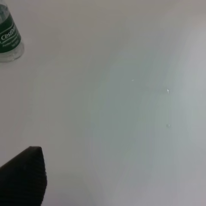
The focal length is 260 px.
- By how much should the gripper move forward to bring its tips level with the green-labelled bottle at (8, 38)?
a. 21.2 inches
b. 5.8 inches
c. 3.0 inches
d. 11.1 inches
- d
- Move the end effector until it points at the green-labelled bottle at (8, 38) — how far in each direction, sideways and vertical?
a. right 6.9 inches and up 0.6 inches
b. left 6.9 inches and up 0.6 inches
- b
